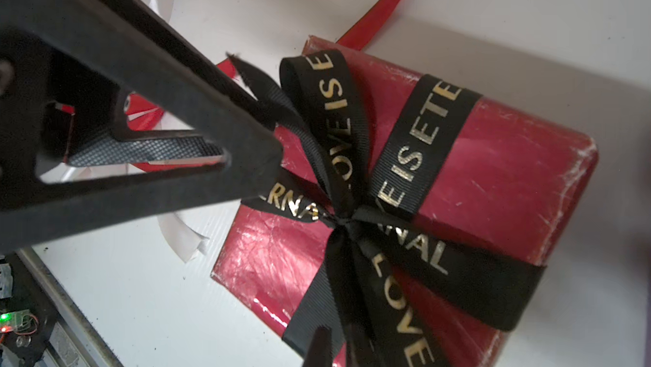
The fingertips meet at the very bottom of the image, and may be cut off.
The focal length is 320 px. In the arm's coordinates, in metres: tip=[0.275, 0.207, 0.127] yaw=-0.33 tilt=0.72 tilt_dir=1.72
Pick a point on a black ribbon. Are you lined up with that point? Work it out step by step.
Black ribbon: pixel (411, 146)
Where the gripper would land if it went straight down: (406, 277)
Offset right in the image ≈ 0.018 m
Offset up in the image ≈ 0.061 m
Image right, in the arm's axes = (cos(yaw), sin(yaw)) = (cos(-0.33), sin(-0.33)) = (0.946, -0.324)
Image up, in the arm's axes = (-sin(yaw), cos(yaw)) = (0.324, 0.946)
Move = offset right · image right + offset up · image up = 0.018 · (0.946, -0.324) + 0.061 · (0.324, 0.946) = (0.037, 0.052) m
Goal = tip + move = (0.275, 0.207) + (0.037, 0.052) = (0.312, 0.259) m
Length of the move = √(0.037² + 0.052²) = 0.064 m
Lined up (within 0.02 m)? 0.064 ≥ 0.02, so no
